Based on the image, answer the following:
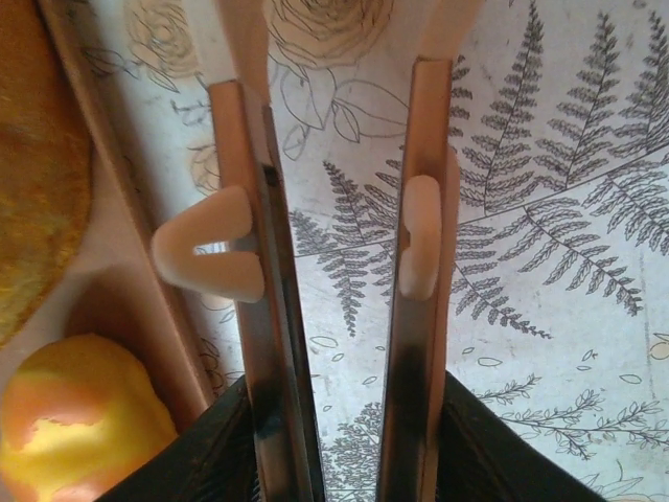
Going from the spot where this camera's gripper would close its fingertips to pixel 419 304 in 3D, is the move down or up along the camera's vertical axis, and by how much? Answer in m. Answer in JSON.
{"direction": "up", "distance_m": 0.023}

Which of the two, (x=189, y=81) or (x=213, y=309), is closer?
(x=189, y=81)

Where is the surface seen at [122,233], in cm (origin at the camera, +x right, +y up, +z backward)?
(-6.8, 0.7, -13.0)

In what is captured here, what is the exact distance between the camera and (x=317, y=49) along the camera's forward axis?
10.9 cm

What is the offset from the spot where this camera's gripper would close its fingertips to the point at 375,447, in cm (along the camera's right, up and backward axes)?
(1.4, -4.6, -6.8)

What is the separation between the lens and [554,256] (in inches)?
5.04

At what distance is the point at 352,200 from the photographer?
12.5cm

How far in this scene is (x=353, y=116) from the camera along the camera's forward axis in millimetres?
115

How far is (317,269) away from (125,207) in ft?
0.196

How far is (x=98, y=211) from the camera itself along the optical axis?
0.127 metres

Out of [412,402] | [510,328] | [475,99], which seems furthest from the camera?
[510,328]

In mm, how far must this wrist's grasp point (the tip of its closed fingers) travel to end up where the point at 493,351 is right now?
71

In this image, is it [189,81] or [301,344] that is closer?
[301,344]

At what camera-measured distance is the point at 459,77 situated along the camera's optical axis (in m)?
0.110

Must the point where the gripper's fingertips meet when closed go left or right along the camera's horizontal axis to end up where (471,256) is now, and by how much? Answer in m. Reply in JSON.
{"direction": "right", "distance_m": 0.041}

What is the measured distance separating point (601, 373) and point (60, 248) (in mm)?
182

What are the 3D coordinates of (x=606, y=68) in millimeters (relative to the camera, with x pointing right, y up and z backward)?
(72, 49, -107)

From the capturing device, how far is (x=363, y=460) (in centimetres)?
16.7

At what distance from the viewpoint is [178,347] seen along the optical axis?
0.475ft

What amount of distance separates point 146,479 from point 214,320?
9.3 cm

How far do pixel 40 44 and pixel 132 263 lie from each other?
65 millimetres

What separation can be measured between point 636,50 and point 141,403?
7.11 inches

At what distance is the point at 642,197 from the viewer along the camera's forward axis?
0.392 ft

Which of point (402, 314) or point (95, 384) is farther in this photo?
point (95, 384)

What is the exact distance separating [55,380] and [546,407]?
166 millimetres

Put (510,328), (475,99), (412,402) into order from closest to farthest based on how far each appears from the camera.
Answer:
1. (412,402)
2. (475,99)
3. (510,328)

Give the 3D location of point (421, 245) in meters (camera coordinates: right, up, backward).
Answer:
(0.015, 0.002, -0.073)
